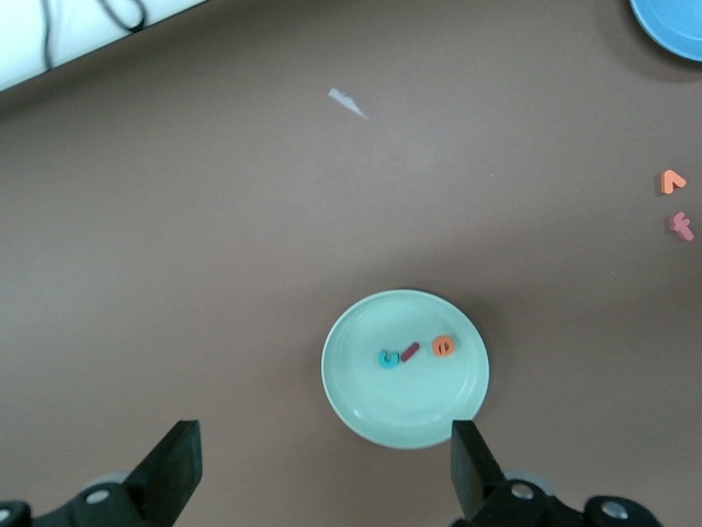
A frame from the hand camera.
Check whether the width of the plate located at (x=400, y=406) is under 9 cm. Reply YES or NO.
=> NO.
